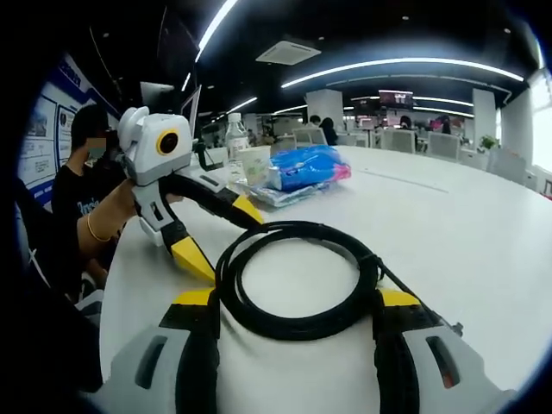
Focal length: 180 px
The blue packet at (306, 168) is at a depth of 1.0 ft.
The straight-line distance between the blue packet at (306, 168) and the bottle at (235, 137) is 0.7 ft.
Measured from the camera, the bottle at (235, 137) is 1.3 ft away.
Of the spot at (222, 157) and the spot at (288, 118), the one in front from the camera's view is the spot at (222, 157).
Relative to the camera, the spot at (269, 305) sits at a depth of 0.4 ft.
